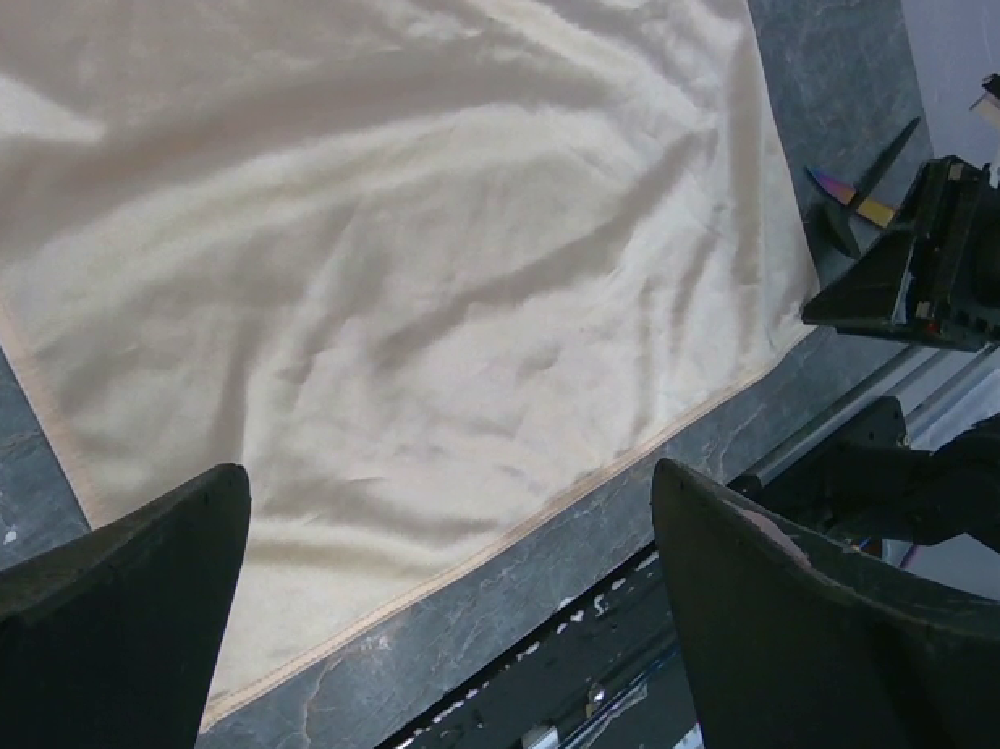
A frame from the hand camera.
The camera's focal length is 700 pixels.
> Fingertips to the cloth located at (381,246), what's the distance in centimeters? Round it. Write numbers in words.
Twenty centimetres.
